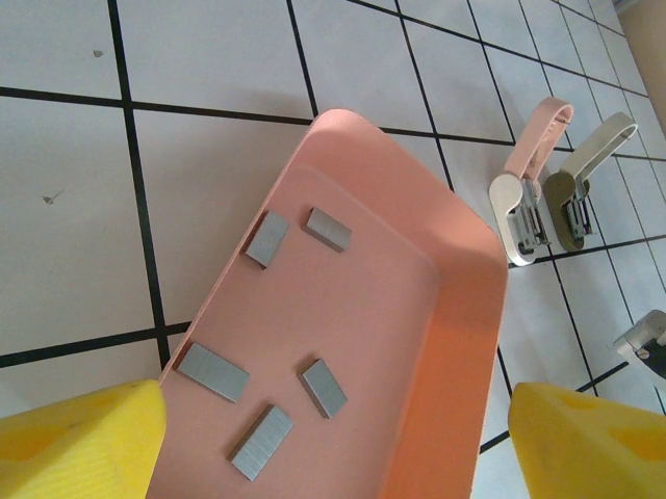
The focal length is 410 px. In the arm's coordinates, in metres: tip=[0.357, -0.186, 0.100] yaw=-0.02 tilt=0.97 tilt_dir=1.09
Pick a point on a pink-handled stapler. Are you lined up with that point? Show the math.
Pink-handled stapler: at (526, 199)
Spot straight below the gripper: (215, 403)
Gap right in the image ≈ 0.203 m
Gap up in the image ≈ 0.139 m
Image right, in the arm's axes = (cos(yaw), sin(yaw)) = (cos(-0.02), sin(-0.02)) = (1.000, -0.020)
Image up, in the arm's axes = (-sin(yaw), cos(yaw)) = (0.020, 1.000)
Move = gap right * image right + gap up * image up = 0.203 * (1.000, -0.020) + 0.139 * (0.020, 1.000) = (0.206, 0.135) m
New position = tip + move = (0.357, -0.186) + (0.206, 0.135) = (0.563, -0.051) m
Distance to move = sqrt(0.206^2 + 0.135^2) = 0.246 m
Lined up (within 0.02 m)? 0.246 >= 0.02, so no
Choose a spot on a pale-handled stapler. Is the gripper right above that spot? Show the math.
Pale-handled stapler: at (578, 187)
Spot straight below the gripper: (215, 403)
Gap right in the image ≈ 0.283 m
Gap up in the image ≈ 0.173 m
Image right, in the arm's axes = (cos(yaw), sin(yaw)) = (cos(-0.02), sin(-0.02)) = (1.000, -0.020)
Image up, in the arm's axes = (-sin(yaw), cos(yaw)) = (0.020, 1.000)
Move = gap right * image right + gap up * image up = 0.283 * (1.000, -0.020) + 0.173 * (0.020, 1.000) = (0.286, 0.167) m
New position = tip + move = (0.357, -0.186) + (0.286, 0.167) = (0.643, -0.019) m
Distance to move = sqrt(0.286^2 + 0.167^2) = 0.331 m
Lined up (within 0.02 m)? 0.331 >= 0.02, so no
